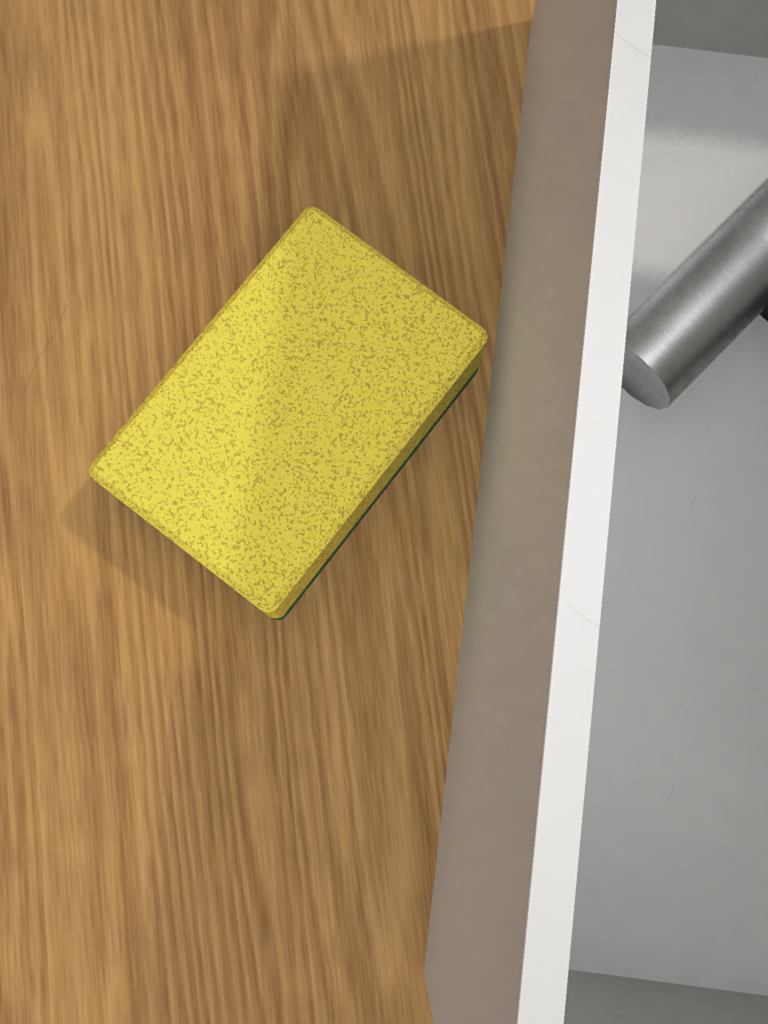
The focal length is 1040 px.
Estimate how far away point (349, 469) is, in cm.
28.7
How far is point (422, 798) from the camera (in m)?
0.303
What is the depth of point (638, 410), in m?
0.321
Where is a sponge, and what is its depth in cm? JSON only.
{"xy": [292, 411], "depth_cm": 29.0}
